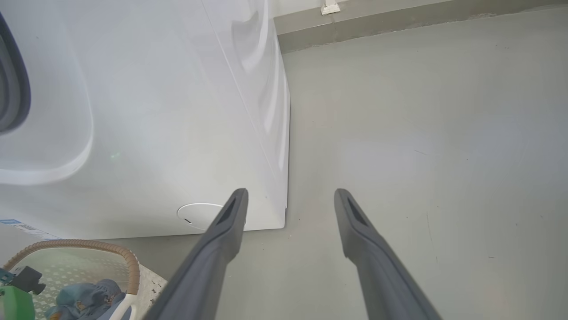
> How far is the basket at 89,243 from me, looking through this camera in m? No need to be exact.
0.28m from the camera.
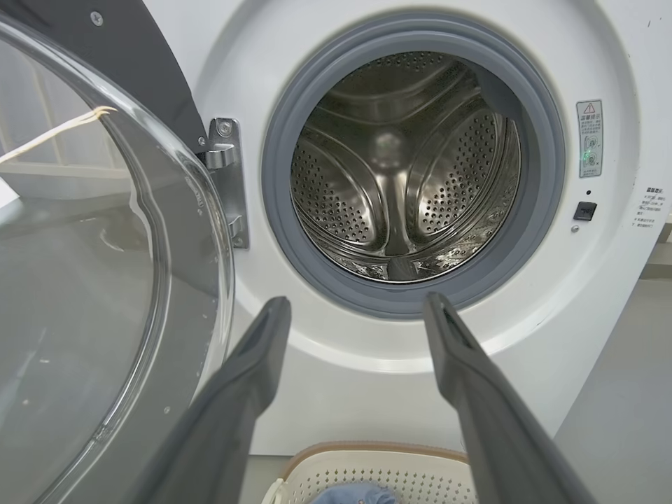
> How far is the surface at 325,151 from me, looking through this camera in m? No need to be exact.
0.61m from the camera.
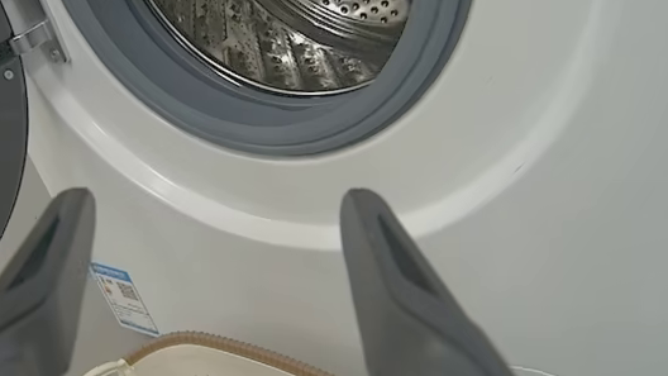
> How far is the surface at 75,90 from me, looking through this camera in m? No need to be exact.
0.50m from the camera.
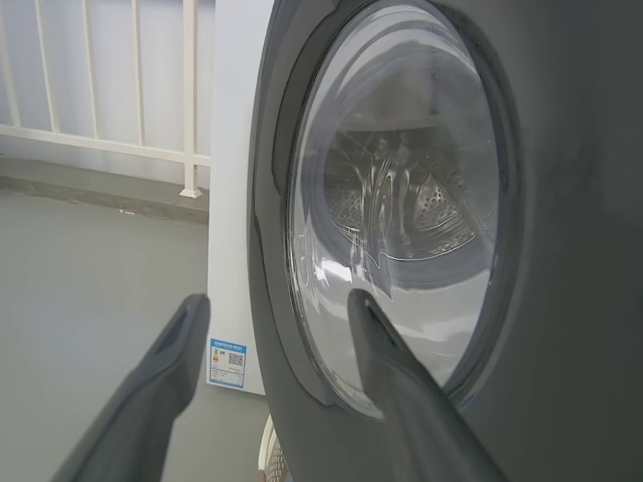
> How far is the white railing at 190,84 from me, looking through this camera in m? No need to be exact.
1.05m from the camera.
